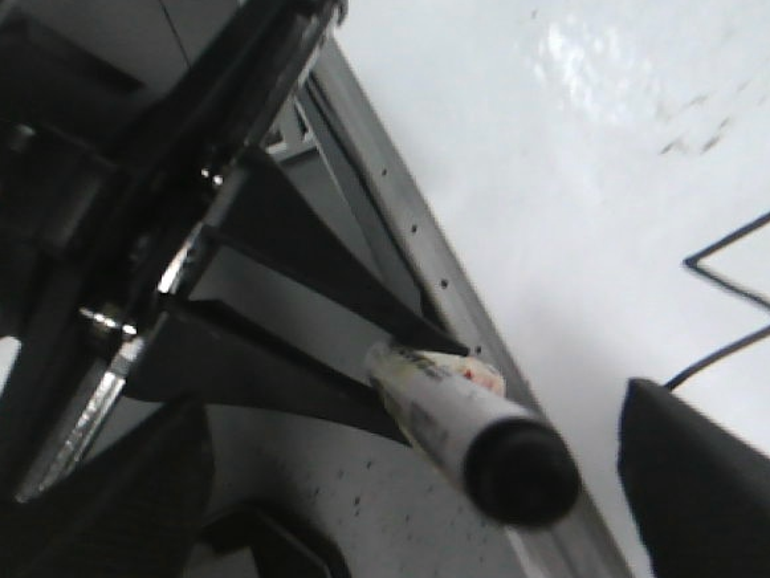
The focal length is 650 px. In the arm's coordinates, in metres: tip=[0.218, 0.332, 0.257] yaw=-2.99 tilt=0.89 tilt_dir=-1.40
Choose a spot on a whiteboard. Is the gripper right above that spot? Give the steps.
Whiteboard: at (594, 114)
Going straight down, the gripper lands at: (422, 433)
Gap right in the picture ≈ 0.066 m
Gap up in the picture ≈ 0.133 m
Picture right, in the arm's axes = (cos(yaw), sin(yaw)) = (cos(-2.99), sin(-2.99)) = (-0.989, -0.151)
Picture up, in the arm's axes = (-sin(yaw), cos(yaw)) = (0.151, -0.989)
Move = gap right × picture right + gap up × picture up = 0.066 × (-0.989, -0.151) + 0.133 × (0.151, -0.989) = (-0.045, -0.142) m
Goal = tip + move = (0.218, 0.332) + (-0.045, -0.142) = (0.173, 0.190) m
Length of the move = √((-0.045)² + (-0.142)²) = 0.149 m
Lined up (within 0.02 m)? 0.149 ≥ 0.02, so no
